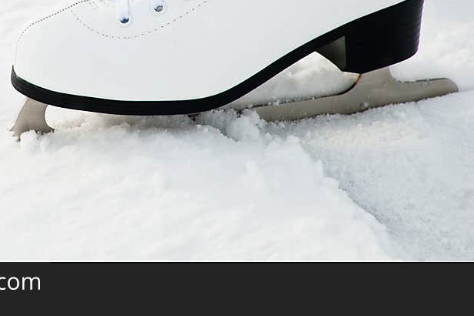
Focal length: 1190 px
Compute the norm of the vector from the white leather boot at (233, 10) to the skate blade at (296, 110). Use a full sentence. Taking depth into account, the white leather boot at (233, 10) and the skate blade at (296, 110) are 0.083 m apart.
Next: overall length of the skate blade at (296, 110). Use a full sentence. The length of the skate blade at (296, 110) is about 0.274 m.
